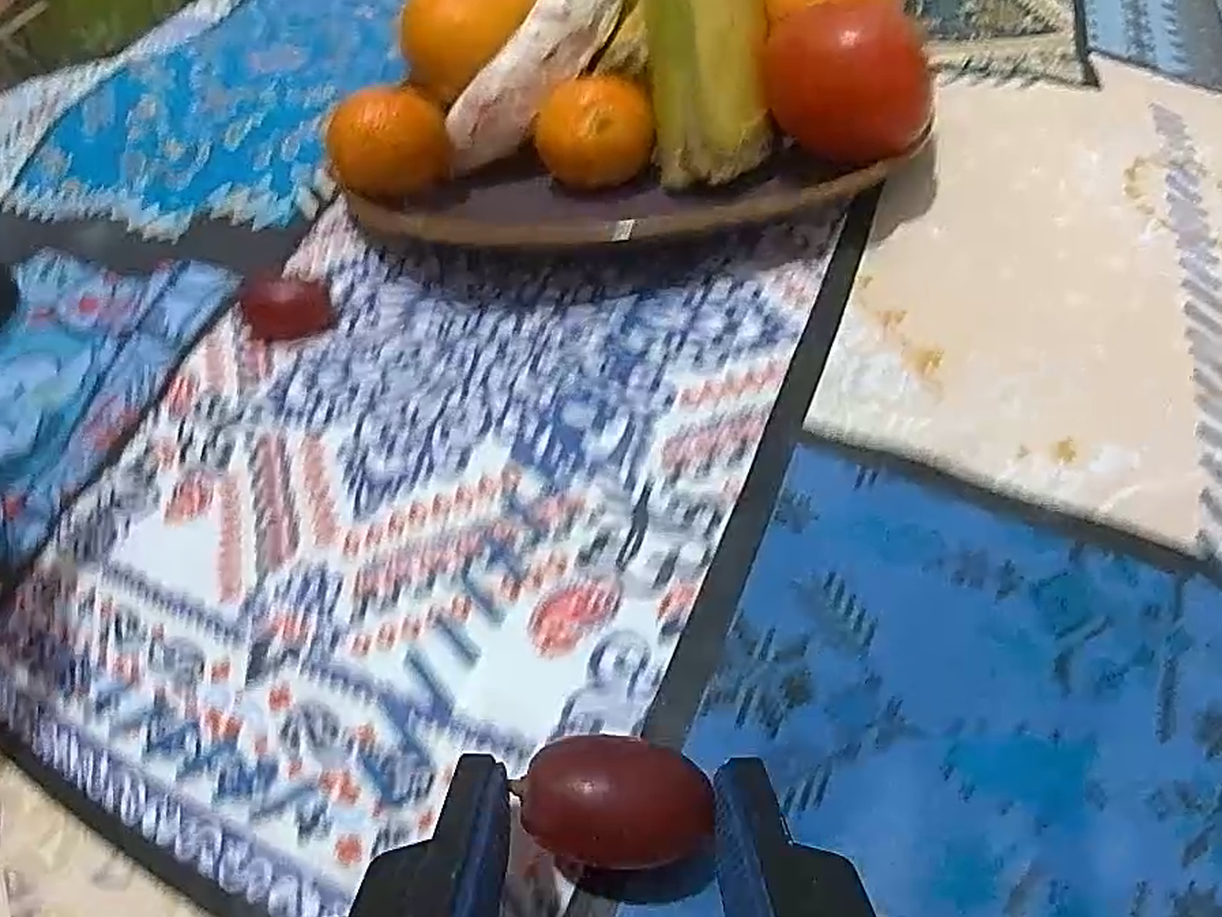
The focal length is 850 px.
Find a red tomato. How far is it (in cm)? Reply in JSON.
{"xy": [849, 87], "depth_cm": 18.4}
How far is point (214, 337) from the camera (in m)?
0.225
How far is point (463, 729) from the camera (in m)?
0.147
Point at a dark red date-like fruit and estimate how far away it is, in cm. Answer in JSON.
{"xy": [600, 800], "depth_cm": 11.5}
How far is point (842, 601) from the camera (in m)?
0.156
